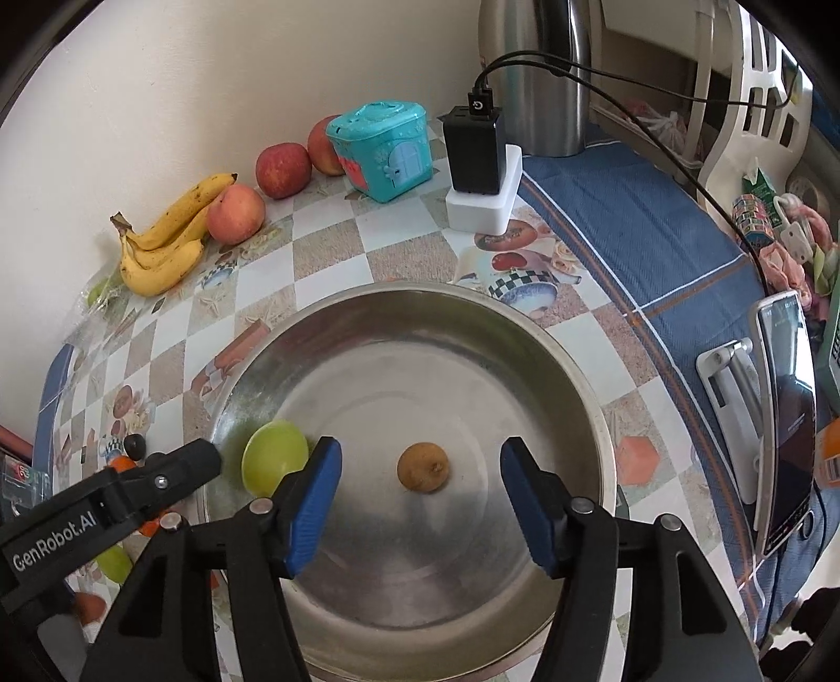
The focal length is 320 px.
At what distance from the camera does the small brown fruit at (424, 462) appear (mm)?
Around 154 mm
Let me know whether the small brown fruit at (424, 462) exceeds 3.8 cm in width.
No
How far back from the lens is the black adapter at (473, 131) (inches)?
Around 6.9 in
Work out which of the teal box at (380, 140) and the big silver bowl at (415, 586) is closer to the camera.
The big silver bowl
